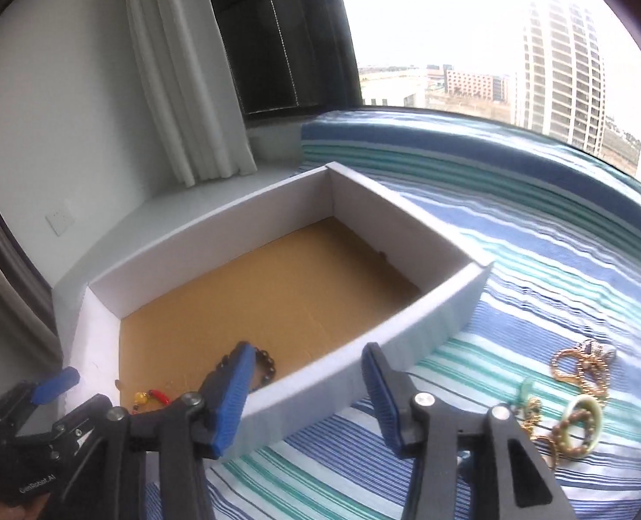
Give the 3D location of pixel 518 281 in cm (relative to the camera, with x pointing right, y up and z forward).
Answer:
(28.9, -2.6, 31.4)

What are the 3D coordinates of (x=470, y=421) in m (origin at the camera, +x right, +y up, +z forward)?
(0.048, -0.049, 0.063)

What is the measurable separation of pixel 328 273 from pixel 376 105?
56.4cm

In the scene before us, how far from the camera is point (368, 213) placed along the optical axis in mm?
382

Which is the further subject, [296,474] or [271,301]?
[271,301]

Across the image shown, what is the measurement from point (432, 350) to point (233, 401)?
24.7 centimetres

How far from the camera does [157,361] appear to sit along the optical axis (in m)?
0.305

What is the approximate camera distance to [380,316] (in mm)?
316

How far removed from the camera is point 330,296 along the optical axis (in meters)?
0.351

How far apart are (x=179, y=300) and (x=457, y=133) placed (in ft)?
2.022

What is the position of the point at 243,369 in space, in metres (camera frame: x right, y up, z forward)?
(-0.028, -0.041, 0.092)

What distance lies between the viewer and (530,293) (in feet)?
0.961

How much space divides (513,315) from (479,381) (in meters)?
0.111

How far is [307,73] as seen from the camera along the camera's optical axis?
2.236 feet

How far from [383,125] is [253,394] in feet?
1.930

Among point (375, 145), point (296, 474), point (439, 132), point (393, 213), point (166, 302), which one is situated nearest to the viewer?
point (296, 474)

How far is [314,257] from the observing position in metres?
0.411

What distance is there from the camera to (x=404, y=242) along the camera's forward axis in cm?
32.9

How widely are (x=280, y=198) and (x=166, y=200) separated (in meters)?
0.567

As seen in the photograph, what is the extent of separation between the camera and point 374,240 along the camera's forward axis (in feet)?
1.302

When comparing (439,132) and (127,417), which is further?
(439,132)

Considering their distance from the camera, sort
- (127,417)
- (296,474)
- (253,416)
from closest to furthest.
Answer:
(127,417) < (253,416) < (296,474)
